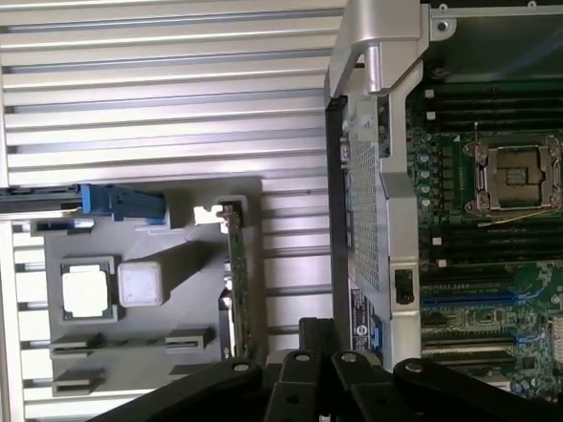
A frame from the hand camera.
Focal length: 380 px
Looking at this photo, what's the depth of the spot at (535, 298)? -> ~35.4 cm
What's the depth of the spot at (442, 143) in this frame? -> ~35.3 cm
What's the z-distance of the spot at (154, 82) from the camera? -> ~38.1 cm
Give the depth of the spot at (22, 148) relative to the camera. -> ~38.5 cm
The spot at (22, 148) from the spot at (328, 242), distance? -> ~32.3 cm
